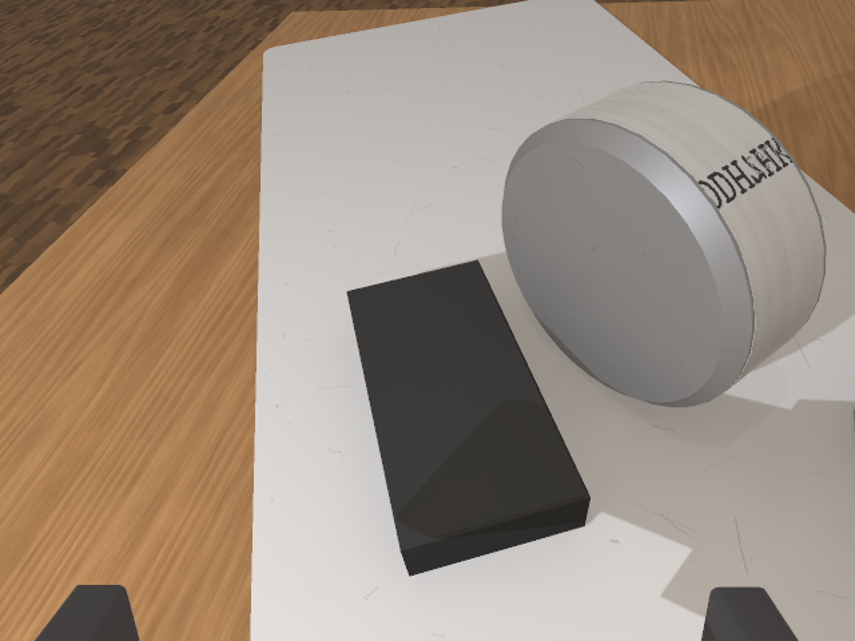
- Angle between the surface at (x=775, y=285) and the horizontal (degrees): 66°
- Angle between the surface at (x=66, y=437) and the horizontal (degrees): 0°
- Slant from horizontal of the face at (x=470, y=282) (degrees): 0°
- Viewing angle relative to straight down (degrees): 44°
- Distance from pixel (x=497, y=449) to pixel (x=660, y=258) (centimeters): 6.3 centimeters
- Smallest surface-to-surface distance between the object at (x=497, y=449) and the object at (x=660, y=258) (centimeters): 0.8 centimeters
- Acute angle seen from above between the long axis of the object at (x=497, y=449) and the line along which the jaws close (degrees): 76°
